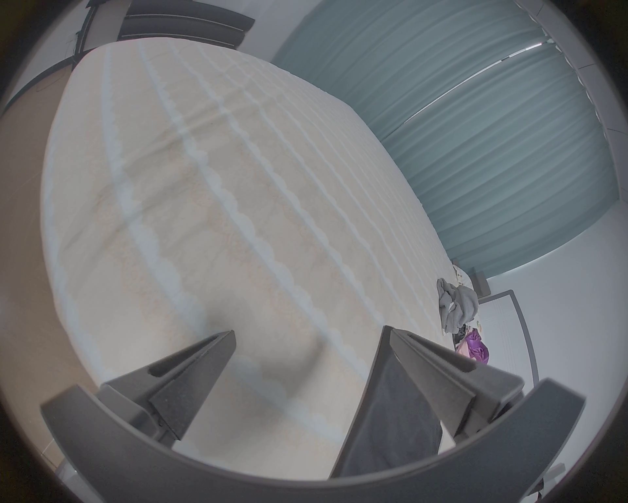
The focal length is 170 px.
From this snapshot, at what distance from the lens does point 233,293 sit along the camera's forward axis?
4.73 inches

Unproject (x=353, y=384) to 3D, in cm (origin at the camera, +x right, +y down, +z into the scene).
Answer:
(4.4, 14.4, 15.4)

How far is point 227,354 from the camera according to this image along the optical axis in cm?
8.0

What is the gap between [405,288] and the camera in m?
0.320

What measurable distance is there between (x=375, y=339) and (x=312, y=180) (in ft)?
0.798

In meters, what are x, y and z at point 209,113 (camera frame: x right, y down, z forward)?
(-0.137, -0.182, 0.162)

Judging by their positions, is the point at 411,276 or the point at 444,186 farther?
the point at 444,186

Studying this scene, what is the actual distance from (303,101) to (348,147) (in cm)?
19.2

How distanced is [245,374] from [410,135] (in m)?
1.701

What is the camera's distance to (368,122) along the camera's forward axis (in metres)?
1.225

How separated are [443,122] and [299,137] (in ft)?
4.859

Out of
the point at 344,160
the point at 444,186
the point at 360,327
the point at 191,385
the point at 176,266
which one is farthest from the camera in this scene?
the point at 444,186

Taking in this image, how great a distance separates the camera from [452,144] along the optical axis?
97.5 centimetres

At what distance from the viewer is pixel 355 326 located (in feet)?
0.622

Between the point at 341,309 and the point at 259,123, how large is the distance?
0.293 metres

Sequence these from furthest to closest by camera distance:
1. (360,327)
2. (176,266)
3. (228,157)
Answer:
(360,327), (228,157), (176,266)

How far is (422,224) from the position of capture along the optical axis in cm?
74.6

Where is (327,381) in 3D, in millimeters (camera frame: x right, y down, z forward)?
(14, 124, 138)

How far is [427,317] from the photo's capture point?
0.356 m

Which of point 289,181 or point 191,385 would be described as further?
point 289,181

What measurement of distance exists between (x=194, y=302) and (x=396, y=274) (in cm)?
32.5

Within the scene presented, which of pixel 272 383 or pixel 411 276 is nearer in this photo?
pixel 272 383

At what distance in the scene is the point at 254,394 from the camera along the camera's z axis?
97mm
